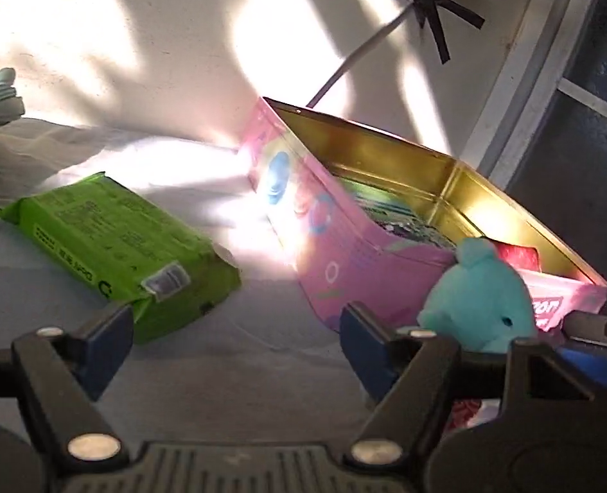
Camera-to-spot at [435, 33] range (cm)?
61.6
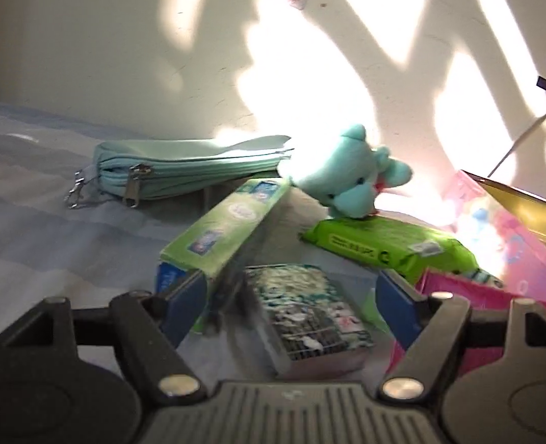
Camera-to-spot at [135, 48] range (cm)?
41.7
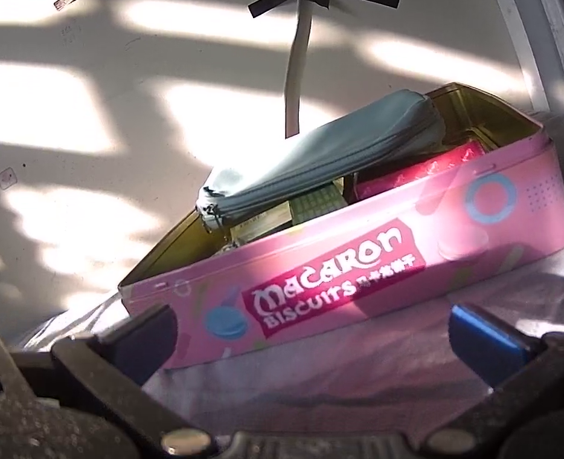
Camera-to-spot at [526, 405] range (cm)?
6.4
